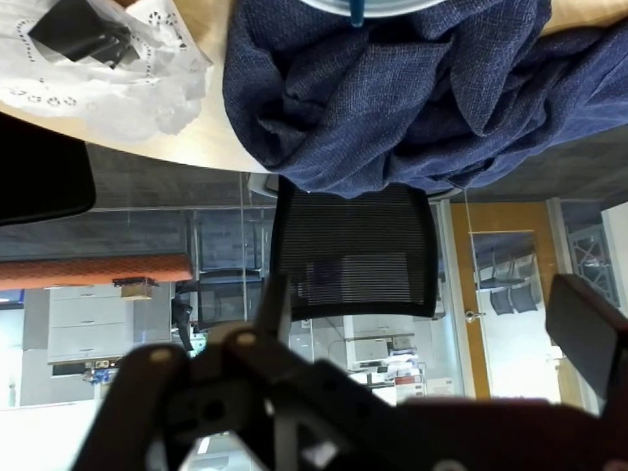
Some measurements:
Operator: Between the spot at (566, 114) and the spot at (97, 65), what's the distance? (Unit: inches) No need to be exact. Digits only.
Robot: 17
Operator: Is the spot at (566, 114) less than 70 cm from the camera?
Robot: yes
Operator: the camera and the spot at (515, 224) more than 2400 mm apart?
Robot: yes
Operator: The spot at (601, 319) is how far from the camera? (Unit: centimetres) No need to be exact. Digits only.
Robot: 13
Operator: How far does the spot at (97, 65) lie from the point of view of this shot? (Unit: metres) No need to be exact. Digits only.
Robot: 0.39
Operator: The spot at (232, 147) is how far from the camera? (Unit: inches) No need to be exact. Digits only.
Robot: 24
